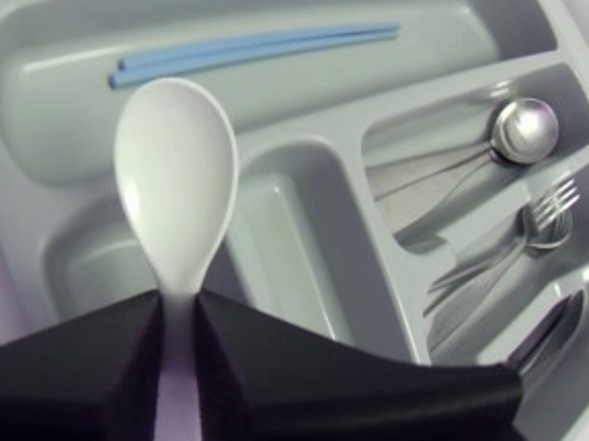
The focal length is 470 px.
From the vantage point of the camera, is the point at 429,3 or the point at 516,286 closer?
the point at 516,286

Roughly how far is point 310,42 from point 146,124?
0.161 meters

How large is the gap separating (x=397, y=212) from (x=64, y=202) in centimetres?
15.8

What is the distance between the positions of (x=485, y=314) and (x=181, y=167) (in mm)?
211

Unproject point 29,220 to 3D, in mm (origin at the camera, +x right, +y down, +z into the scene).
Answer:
(-79, 1, 124)

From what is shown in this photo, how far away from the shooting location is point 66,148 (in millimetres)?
163

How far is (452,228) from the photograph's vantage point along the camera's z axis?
21.9 cm

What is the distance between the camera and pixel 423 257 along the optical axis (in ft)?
0.575

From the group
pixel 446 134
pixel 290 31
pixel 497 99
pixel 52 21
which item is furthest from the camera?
pixel 497 99

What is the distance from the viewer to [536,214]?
0.269 meters

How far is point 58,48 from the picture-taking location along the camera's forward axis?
16.3 cm

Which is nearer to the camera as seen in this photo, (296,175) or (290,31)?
(296,175)

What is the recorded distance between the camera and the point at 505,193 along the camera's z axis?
248mm

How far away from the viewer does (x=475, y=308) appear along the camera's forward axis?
9.59 inches

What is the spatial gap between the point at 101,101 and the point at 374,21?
0.173m

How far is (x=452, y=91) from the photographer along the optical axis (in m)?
0.201

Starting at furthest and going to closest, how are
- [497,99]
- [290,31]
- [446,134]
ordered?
[497,99] → [446,134] → [290,31]

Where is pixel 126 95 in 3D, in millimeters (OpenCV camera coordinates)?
(-69, -52, 179)

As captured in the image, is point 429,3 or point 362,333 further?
point 429,3

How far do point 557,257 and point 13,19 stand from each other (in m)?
0.324

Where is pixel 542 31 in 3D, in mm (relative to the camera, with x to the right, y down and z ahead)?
(185, -125, 281)

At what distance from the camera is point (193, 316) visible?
0.319 ft

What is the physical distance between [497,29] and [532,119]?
7.8 centimetres
